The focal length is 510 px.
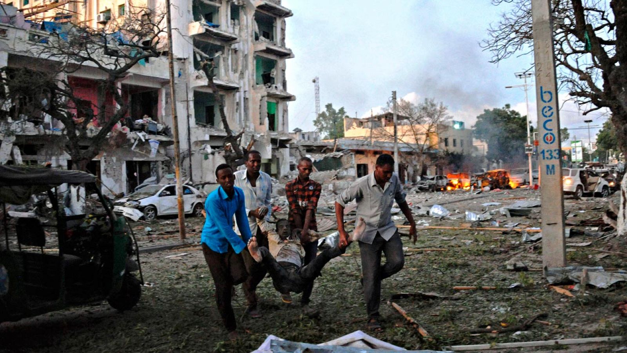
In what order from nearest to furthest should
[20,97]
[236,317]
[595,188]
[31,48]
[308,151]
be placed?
[236,317]
[20,97]
[31,48]
[595,188]
[308,151]

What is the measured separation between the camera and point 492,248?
33.8 feet

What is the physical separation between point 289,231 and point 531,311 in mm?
2804

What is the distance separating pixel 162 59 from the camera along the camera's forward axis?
28.8 meters

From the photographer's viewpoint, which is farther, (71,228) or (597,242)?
(597,242)

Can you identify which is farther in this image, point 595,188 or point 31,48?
point 595,188

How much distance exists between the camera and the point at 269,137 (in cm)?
3609

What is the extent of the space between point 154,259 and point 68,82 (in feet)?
40.3

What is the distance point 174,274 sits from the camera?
8.89 metres

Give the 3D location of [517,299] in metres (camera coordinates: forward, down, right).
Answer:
(5.91, 1.43, 2.38)

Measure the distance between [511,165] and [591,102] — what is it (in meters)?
54.2

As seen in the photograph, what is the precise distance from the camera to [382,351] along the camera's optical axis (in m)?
4.06

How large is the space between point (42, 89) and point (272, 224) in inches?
579

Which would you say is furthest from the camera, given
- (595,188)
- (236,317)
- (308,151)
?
(308,151)

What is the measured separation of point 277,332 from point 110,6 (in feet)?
107

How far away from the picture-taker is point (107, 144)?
25641 mm

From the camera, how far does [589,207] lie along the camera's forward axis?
59.9ft

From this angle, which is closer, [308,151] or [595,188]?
[595,188]

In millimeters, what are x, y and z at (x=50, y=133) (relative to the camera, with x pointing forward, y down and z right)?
(22703, -1940, -11790)

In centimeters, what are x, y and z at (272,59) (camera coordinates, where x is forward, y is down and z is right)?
(3897, -900, -312)

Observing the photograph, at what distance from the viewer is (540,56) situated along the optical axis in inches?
281

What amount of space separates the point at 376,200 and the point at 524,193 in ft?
90.7

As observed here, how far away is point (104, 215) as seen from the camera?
6.41 m
